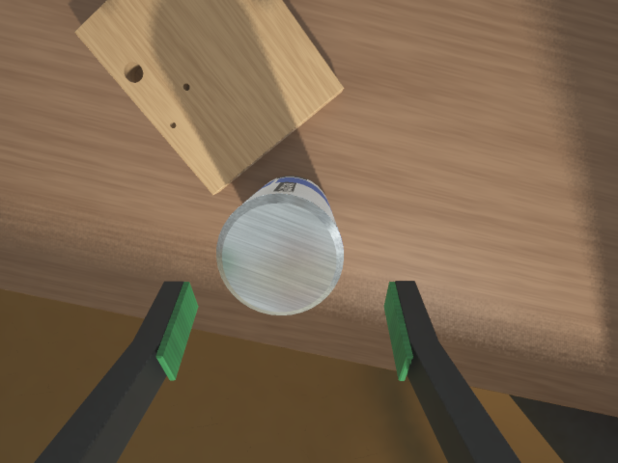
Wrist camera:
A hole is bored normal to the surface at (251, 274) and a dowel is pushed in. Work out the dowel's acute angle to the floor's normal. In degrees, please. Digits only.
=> 0
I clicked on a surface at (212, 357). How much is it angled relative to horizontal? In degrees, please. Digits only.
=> 90
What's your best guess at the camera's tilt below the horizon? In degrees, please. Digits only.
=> 76
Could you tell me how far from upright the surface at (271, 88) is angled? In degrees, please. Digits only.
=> 90
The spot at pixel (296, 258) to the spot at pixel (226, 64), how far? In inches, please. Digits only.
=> 6
